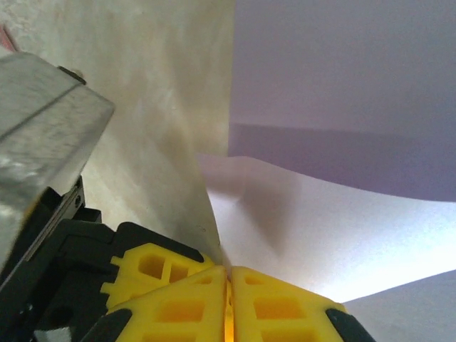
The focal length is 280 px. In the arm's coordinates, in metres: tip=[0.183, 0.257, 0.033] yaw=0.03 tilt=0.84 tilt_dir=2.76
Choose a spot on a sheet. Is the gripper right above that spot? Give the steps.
Sheet: pixel (320, 221)
Spot straight below the gripper: (273, 257)
Gap right in the picture ≈ 0.020 m
Gap up in the picture ≈ 0.018 m
Picture right, in the arm's axes = (cos(yaw), sin(yaw)) = (cos(0.03), sin(0.03)) = (1.000, 0.030)
Picture up, in the arm's axes = (-sin(yaw), cos(yaw)) = (-0.030, 1.000)
Move = gap right · picture right + gap up · picture up = 0.020 · (1.000, 0.030) + 0.018 · (-0.030, 1.000) = (0.019, 0.019) m
New position = tip + move = (0.183, 0.257) + (0.019, 0.019) = (0.202, 0.276) m
Length of the move = √(0.019² + 0.019²) = 0.027 m
Lined up (within 0.02 m)? 0.027 ≥ 0.02, so no
